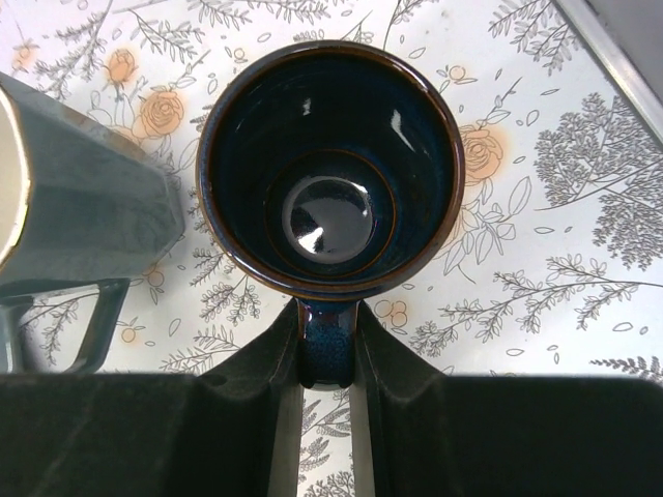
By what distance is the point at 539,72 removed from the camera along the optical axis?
0.667 ft

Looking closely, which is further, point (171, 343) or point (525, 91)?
point (171, 343)

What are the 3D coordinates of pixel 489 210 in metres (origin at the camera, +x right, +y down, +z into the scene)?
(0.080, -0.021, 0.205)

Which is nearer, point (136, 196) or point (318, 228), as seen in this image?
point (318, 228)

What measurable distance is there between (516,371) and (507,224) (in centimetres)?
7.4

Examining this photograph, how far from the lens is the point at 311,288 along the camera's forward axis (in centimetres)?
9.1

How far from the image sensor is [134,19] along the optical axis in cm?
23.8

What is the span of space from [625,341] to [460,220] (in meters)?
0.097

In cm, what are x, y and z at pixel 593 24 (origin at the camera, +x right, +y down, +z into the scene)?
(13.1, -11.5, 20.2)

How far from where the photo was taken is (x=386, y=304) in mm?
212

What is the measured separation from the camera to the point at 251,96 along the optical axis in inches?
4.00

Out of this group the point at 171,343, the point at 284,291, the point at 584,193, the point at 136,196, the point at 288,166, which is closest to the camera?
the point at 284,291

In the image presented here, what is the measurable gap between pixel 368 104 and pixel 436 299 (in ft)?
0.410

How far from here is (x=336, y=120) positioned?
118 mm

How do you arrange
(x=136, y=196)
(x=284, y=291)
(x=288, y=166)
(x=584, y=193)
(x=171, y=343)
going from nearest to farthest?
(x=284, y=291)
(x=288, y=166)
(x=136, y=196)
(x=584, y=193)
(x=171, y=343)

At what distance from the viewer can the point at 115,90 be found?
239 mm

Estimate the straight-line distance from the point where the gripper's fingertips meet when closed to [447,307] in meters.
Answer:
0.084

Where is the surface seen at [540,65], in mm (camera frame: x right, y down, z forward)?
(105, -95, 203)

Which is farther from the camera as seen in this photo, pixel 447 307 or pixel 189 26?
pixel 189 26

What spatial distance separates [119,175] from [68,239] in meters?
0.035

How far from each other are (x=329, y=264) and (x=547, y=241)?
0.126 metres

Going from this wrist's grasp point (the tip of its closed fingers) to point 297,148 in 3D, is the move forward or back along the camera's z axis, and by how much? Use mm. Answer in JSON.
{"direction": "back", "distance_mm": 23}

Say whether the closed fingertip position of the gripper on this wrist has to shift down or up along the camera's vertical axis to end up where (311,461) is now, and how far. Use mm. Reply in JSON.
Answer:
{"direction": "down", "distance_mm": 92}

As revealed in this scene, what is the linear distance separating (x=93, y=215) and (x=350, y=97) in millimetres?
104

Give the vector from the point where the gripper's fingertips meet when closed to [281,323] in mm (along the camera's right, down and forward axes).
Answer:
(-13, 1, -33)

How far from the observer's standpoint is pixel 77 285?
16.5 cm

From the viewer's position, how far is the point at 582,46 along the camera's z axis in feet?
0.661
